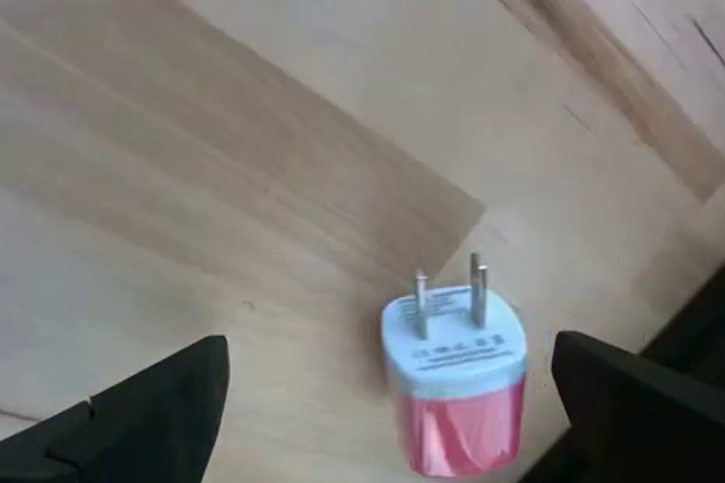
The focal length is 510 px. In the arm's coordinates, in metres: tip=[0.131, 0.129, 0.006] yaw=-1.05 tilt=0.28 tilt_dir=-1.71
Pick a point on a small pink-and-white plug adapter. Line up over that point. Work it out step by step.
Small pink-and-white plug adapter: pixel (450, 327)
Spot straight below the gripper: (406, 362)
Gap right in the image ≈ 0.012 m
Gap up in the image ≈ 0.003 m
Image right, in the arm's axes = (cos(yaw), sin(yaw)) = (cos(-1.05), sin(-1.05)) = (0.498, -0.867)
Image up, in the arm's axes = (-sin(yaw), cos(yaw)) = (0.867, 0.498)
Move = gap right × image right + gap up × image up = 0.012 × (0.498, -0.867) + 0.003 × (0.867, 0.498) = (0.009, -0.009) m
Goal = tip + move = (0.131, 0.129) + (0.009, -0.009) = (0.140, 0.120) m
Length of the move = √(0.009² + (-0.009)²) = 0.013 m
Lined up before the move (within 0.02 m)? 0.013 < 0.02, so yes
